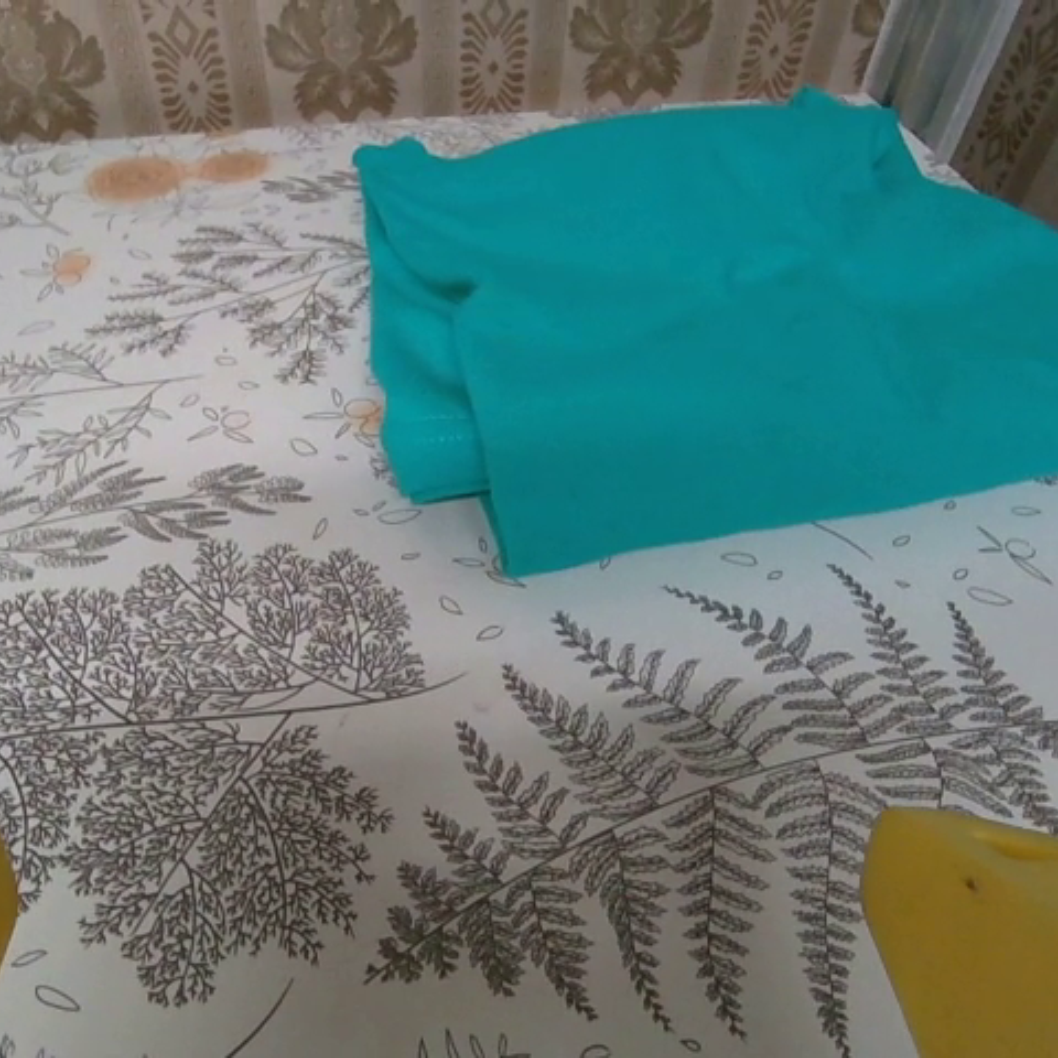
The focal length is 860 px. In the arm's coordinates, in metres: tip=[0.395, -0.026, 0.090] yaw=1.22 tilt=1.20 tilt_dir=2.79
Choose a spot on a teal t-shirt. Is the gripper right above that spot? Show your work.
Teal t-shirt: at (715, 320)
Going straight down, the gripper lands at: (445, 1034)
Gap right in the image ≈ 0.080 m
Gap up in the image ≈ 0.166 m
Image right, in the arm's axes = (cos(yaw), sin(yaw)) = (cos(1.22), sin(1.22)) = (0.344, 0.939)
Image up, in the arm's axes = (-sin(yaw), cos(yaw)) = (-0.939, 0.344)
Move = gap right × image right + gap up × image up = 0.080 × (0.344, 0.939) + 0.166 × (-0.939, 0.344) = (-0.128, 0.132) m
Target = tip + move = (0.395, -0.026) + (-0.128, 0.132) = (0.267, 0.106) m
Length of the move = √((-0.128)² + 0.132²) = 0.184 m
Lined up (within 0.02 m)? 0.184 ≥ 0.02, so no
